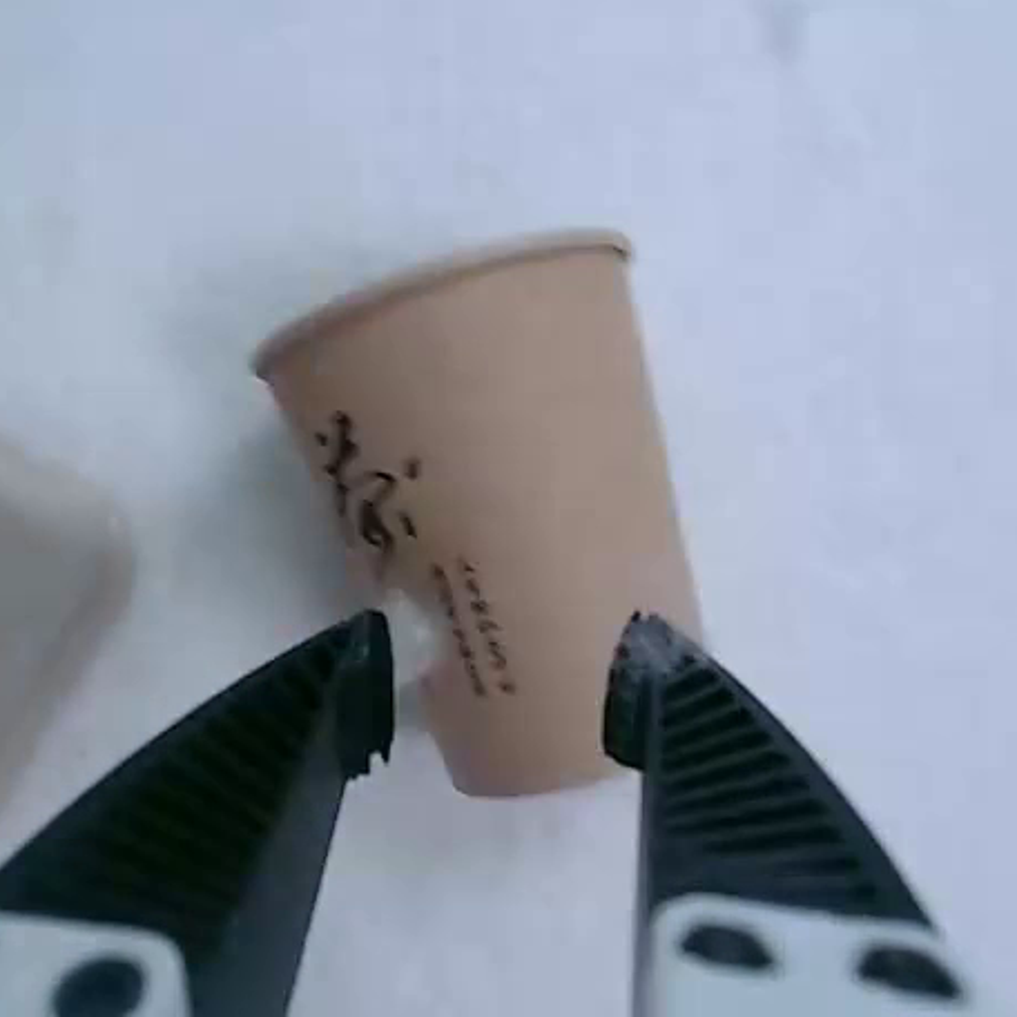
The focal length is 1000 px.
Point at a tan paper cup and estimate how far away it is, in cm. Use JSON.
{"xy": [465, 402], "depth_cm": 15.7}
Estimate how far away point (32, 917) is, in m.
0.081
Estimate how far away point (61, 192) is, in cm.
22.7
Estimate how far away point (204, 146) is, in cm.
23.0
